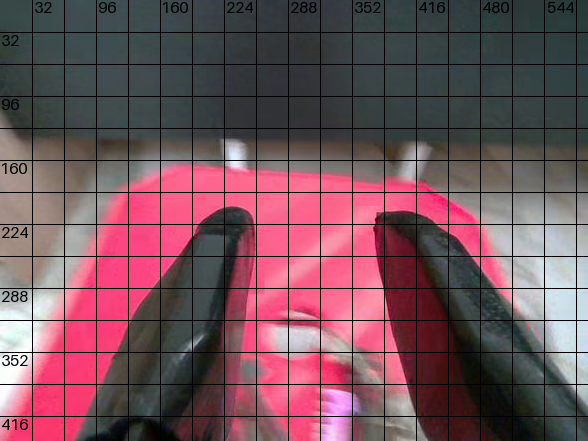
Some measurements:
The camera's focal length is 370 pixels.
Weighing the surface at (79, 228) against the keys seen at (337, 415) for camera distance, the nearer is the keys seen at (337, 415).
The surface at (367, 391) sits 17 cm from the camera.
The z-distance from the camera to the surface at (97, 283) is 21 cm.
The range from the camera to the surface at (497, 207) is 88 cm.
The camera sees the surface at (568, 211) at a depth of 88 cm.
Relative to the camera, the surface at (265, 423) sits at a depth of 16 cm.
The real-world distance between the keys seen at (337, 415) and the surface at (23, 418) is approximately 14 cm.
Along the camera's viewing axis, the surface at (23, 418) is 16 cm out.
